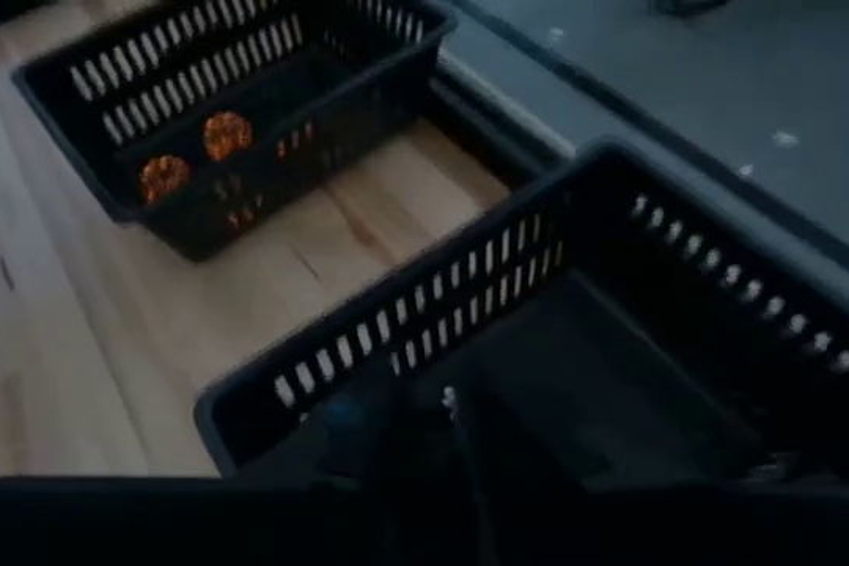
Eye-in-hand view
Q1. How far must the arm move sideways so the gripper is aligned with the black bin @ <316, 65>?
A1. Left by 45 mm.

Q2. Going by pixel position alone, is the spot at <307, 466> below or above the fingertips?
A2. Below.

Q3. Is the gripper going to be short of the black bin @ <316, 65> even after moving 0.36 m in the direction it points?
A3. No.

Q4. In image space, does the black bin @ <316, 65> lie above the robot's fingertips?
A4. Yes.

